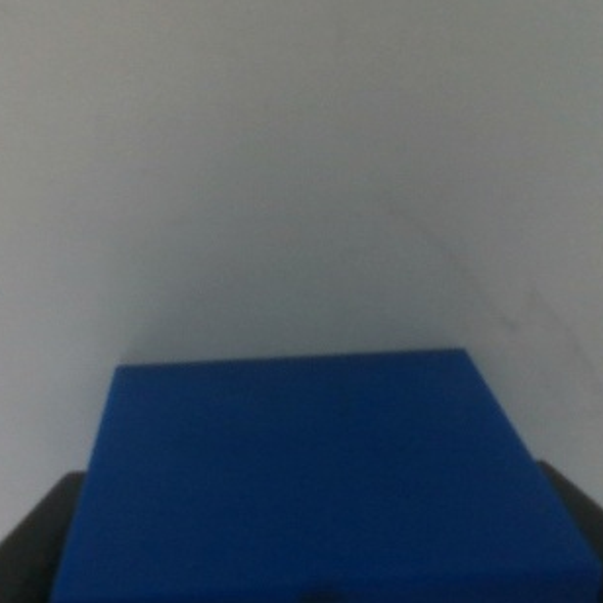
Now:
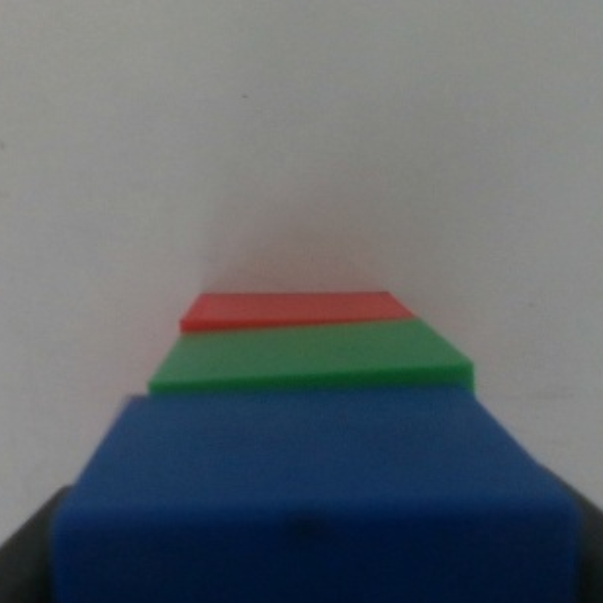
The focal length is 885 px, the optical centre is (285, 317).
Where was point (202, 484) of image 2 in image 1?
on the gripper
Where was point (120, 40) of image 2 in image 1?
out of view
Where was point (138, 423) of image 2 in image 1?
moved
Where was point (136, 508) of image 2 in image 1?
on the gripper
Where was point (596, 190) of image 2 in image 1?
out of view
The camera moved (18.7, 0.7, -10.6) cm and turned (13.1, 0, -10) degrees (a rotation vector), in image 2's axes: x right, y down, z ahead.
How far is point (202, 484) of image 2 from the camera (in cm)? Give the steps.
In image 1: it moves with the camera, so can't triangulate
Estimated depth ~ 10.2 cm
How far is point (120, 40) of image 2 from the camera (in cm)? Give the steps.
In image 1: out of view, so can't triangulate
Estimated depth ~ 22.4 cm
